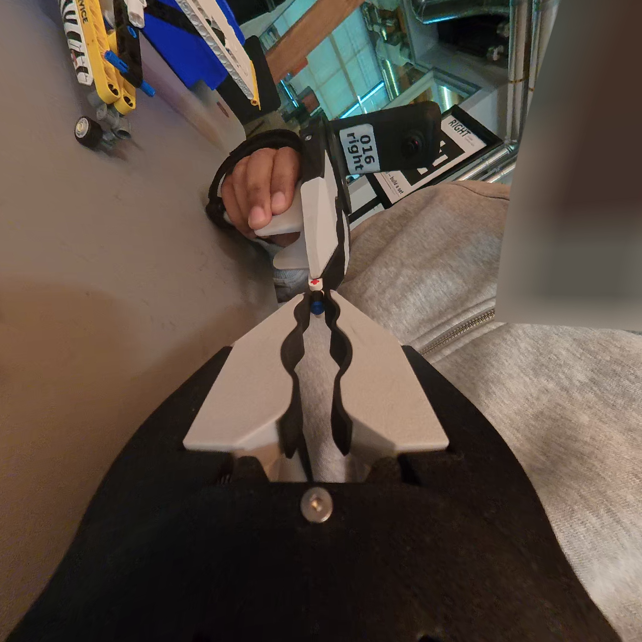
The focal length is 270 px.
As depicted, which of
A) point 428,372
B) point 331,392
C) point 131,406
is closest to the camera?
point 428,372

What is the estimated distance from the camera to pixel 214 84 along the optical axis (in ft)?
1.248

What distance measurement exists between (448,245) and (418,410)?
22.9 cm

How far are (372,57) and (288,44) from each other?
377.8 cm

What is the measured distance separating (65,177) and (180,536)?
0.585ft

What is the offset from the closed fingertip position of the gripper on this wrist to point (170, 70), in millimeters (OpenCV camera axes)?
(-200, -317, 204)

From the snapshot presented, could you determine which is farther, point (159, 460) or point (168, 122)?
point (168, 122)

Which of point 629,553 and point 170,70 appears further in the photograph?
point 170,70

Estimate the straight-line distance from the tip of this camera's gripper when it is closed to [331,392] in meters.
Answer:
0.079

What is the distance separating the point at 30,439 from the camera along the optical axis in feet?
0.265

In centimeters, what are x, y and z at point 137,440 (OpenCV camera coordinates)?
(-4.5, 2.9, 6.5)

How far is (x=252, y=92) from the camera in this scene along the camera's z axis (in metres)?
0.276

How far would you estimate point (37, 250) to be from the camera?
0.109 m

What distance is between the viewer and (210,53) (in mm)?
350

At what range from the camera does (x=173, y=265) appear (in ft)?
0.570

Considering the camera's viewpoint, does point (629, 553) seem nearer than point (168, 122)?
Yes

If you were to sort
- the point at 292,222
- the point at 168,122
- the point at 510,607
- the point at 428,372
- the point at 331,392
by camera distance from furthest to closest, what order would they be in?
1. the point at 168,122
2. the point at 331,392
3. the point at 292,222
4. the point at 428,372
5. the point at 510,607

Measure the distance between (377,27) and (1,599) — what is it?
21.318ft

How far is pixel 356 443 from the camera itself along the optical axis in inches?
2.81

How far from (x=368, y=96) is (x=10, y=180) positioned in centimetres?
641.7

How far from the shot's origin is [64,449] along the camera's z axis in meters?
0.086

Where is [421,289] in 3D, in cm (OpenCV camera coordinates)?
(8.9, -2.8, 23.8)

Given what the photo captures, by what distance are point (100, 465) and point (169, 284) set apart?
10.2 cm

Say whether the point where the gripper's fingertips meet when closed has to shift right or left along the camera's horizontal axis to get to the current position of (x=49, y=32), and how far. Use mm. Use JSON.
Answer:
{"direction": "left", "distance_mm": 184}

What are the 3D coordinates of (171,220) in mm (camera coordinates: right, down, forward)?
(-109, -73, 196)

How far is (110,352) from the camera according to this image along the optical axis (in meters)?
0.113

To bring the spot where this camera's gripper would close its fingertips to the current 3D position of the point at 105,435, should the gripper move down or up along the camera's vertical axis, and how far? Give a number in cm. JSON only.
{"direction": "down", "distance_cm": 5.6}
